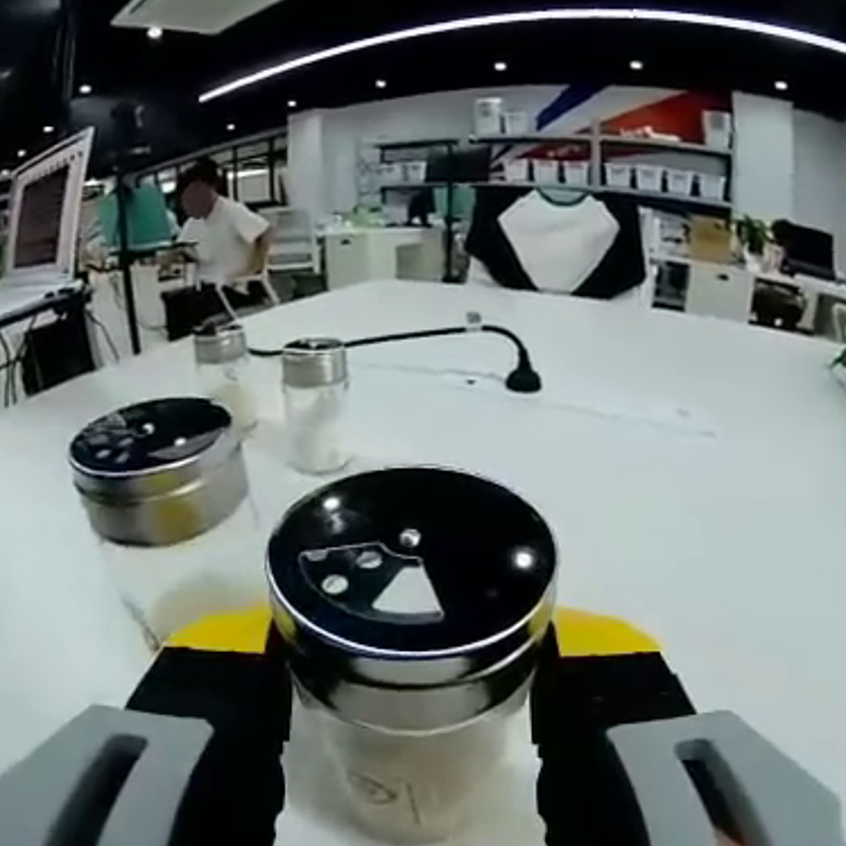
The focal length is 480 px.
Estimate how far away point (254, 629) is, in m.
0.089
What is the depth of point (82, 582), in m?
0.210
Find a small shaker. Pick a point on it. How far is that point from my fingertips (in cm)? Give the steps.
Where the fingertips would meet: at (451, 592), depth ≈ 12.8 cm
Small shaker: at (313, 363), depth ≈ 30.3 cm
Ahead = object depth − fingertip depth = 30.3 − 12.8 = 17.5 cm
Right of the fingertips ≈ -7.5 cm
Down from the fingertips ≈ -7.8 cm
Distance = √(ahead² + right² + down²) = √(17.5² + (-7.5)² + (-7.8)²) = 20.6 cm
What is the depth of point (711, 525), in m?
0.254
